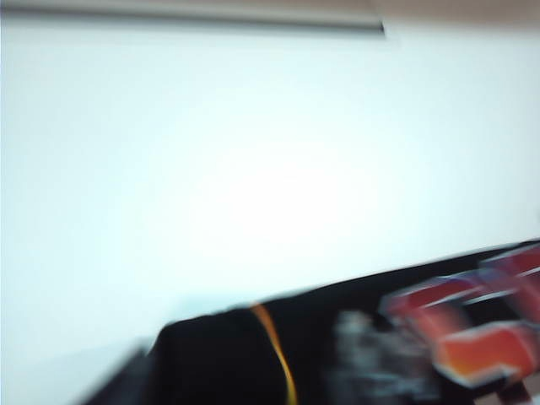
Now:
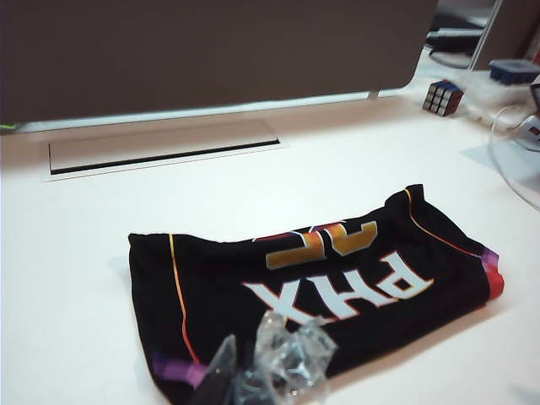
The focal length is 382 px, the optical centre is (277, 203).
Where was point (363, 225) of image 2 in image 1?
out of view
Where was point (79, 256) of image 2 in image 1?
[17, 231]
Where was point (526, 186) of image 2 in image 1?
out of view
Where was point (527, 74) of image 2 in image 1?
out of view
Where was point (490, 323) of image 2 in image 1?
out of view
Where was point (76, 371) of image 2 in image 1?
out of view
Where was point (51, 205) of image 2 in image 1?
out of view
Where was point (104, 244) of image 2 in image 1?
[69, 207]
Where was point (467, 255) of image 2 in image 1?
out of view
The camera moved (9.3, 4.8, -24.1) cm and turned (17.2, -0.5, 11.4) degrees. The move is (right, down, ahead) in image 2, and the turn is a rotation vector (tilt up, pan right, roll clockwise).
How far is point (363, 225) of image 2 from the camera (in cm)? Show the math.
In image 1: out of view, so can't triangulate
Estimated depth ≈ 47.7 cm
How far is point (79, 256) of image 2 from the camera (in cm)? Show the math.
In image 1: (17, 231)
Lens distortion: small
Without the rotation = (17, 231) rotated by (-17.2, 0.5, -11.4) degrees = (21, 409)
Shift in y = 409 − 256 = 153 px
Pixels from centre = 409 − 203 = 206 px
Depth = (focal length × move down − pixels from centre × move ahead) ÷ shift = (382 × 4.8 − 206 × (-24.1)) ÷ 153 = (1833.6 − (-4964.6)) ÷ 153 = 6798.2 ÷ 153 = 44.4 cm
